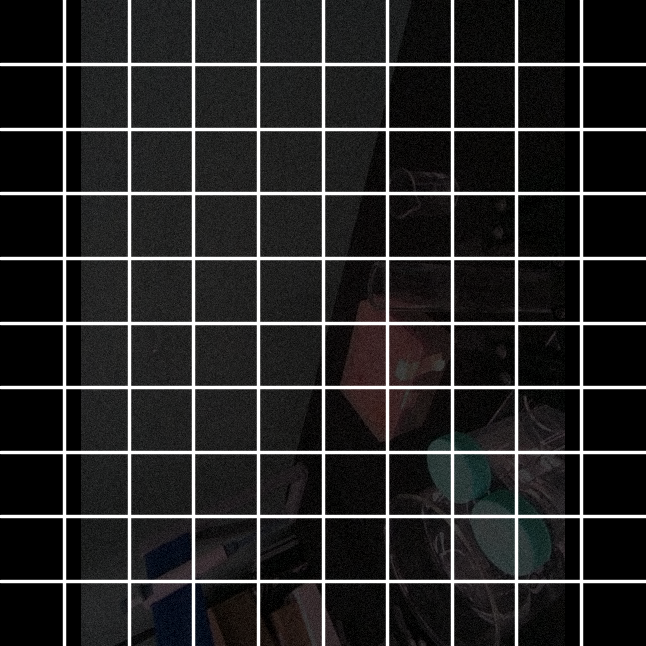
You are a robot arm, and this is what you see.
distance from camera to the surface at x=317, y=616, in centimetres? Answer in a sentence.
That's 146.5 cm.
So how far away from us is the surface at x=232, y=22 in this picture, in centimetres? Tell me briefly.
Around 52.4 cm.
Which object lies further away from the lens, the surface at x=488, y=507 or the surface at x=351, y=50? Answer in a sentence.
It would be the surface at x=351, y=50.
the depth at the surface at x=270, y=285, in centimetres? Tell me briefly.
82.3 cm.
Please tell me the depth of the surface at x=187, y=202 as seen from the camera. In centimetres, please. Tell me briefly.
63.8 cm or so.
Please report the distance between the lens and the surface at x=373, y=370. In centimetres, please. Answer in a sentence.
I'd estimate 37.9 cm.
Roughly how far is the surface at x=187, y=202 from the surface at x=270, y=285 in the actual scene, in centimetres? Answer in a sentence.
I'd say 24.4 cm.
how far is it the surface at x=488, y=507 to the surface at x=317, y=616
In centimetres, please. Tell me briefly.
Close to 163.8 cm.
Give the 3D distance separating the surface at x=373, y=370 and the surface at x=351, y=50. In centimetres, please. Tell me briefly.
Somewhere around 52.8 cm.
